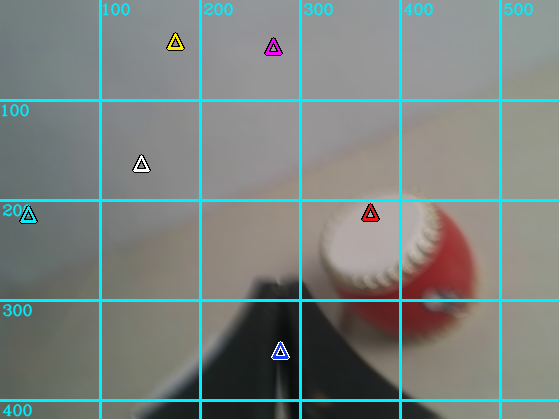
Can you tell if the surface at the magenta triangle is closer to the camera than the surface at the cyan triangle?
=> yes
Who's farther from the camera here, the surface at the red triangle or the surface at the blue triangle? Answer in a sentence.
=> That would be the surface at the red triangle.
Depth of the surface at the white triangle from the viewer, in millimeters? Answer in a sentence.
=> I'd say 852 millimeters.
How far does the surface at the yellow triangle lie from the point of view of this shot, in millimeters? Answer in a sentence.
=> It's about 648 millimeters away.
